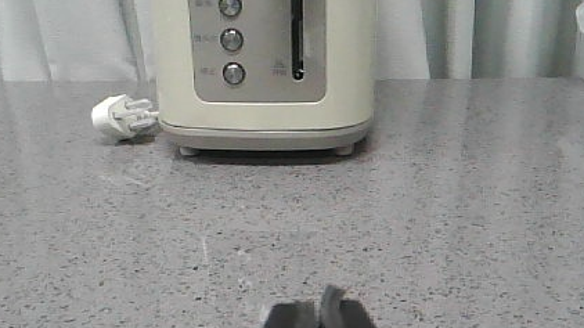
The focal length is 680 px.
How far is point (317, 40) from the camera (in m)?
0.417
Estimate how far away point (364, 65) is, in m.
0.438
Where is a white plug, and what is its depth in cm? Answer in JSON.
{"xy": [122, 116], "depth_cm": 48.8}
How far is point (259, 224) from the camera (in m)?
0.369
